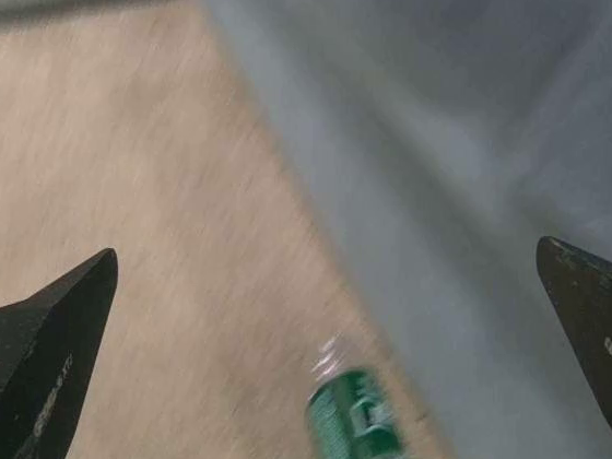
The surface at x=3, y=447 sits eight centimetres from the camera.
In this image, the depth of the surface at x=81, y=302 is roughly eleven centimetres.
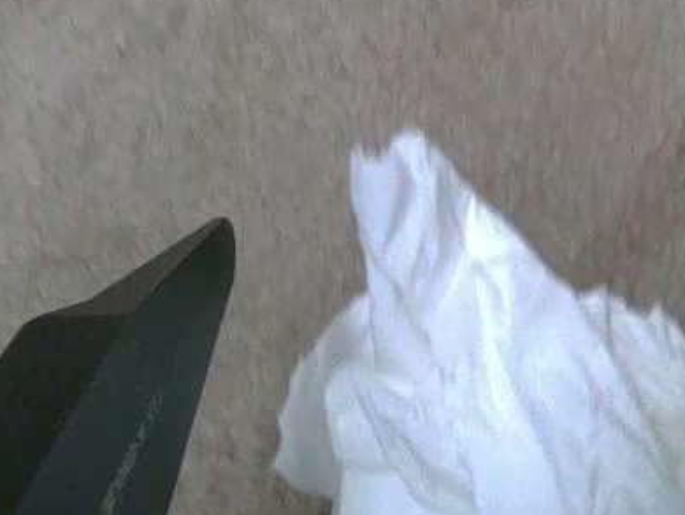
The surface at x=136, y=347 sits eleven centimetres from the camera.
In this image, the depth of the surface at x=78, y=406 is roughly ten centimetres.
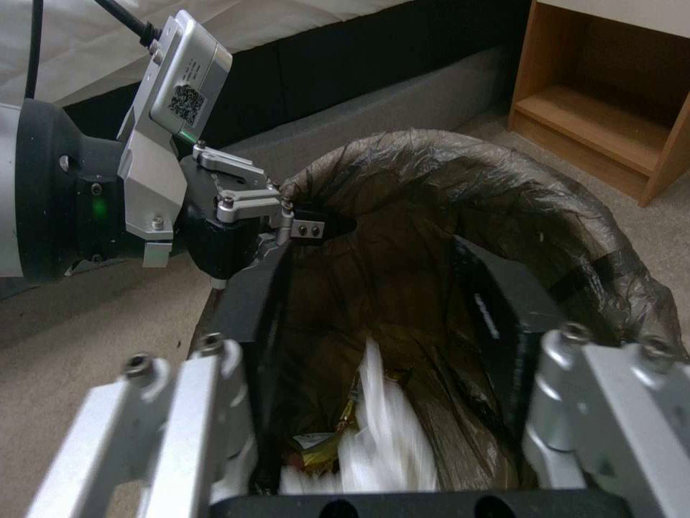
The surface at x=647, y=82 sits ninety-one centimetres from the camera.
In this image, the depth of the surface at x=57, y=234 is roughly twenty-two centimetres.
